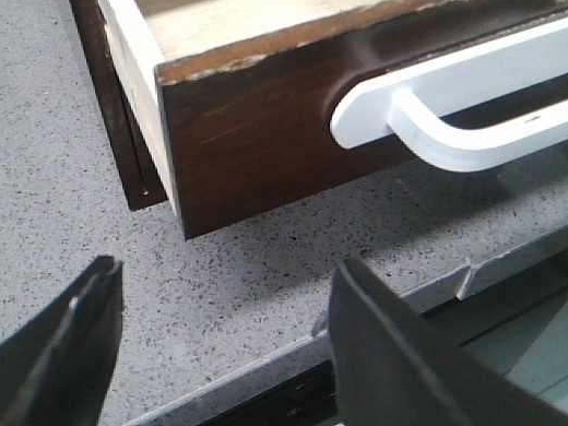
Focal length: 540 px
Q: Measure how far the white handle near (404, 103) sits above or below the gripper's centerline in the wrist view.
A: up: 0.02 meters
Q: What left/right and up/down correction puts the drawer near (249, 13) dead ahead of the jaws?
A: right: 0.02 meters, then up: 0.03 meters
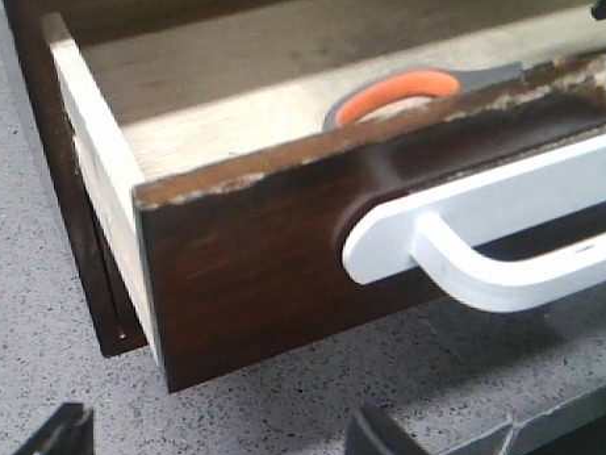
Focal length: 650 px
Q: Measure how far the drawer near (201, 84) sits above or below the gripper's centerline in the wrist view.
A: up: 0.04 meters
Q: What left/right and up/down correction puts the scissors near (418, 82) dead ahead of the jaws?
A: right: 0.10 meters, then up: 0.05 meters
